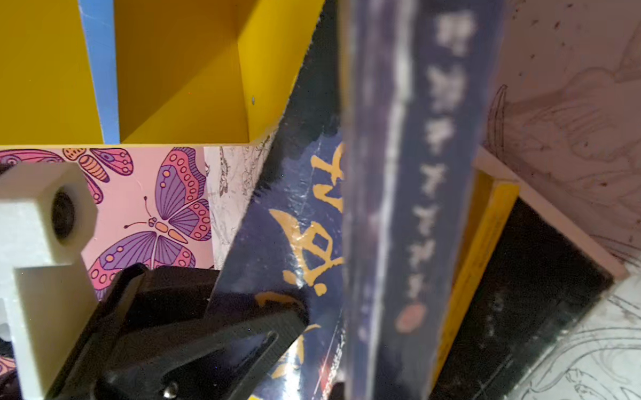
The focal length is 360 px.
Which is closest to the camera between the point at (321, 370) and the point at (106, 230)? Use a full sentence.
For the point at (321, 370) versus the point at (106, 230), closer to the camera is the point at (321, 370).
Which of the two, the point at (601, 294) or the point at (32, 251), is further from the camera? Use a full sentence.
Looking at the point at (601, 294) and the point at (32, 251), the one further back is the point at (32, 251).
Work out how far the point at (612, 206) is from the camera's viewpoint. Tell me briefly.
The depth at the point at (612, 206) is 108 mm.
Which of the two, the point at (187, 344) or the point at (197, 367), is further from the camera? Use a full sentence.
Comparing the point at (197, 367) and the point at (187, 344), the more distant object is the point at (197, 367).
